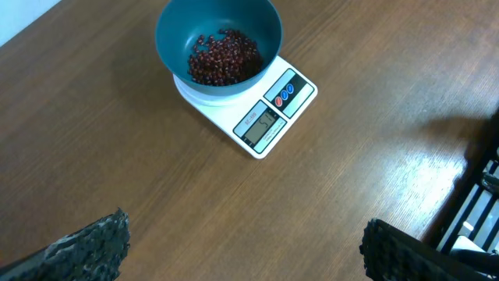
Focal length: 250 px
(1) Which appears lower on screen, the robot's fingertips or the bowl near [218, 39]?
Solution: The robot's fingertips.
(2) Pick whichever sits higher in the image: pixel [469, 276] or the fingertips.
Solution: The fingertips.
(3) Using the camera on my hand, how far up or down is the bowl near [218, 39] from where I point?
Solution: 1.6 inches up.
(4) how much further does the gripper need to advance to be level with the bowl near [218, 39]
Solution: ~14.2 inches.
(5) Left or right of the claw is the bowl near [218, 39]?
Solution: Left.
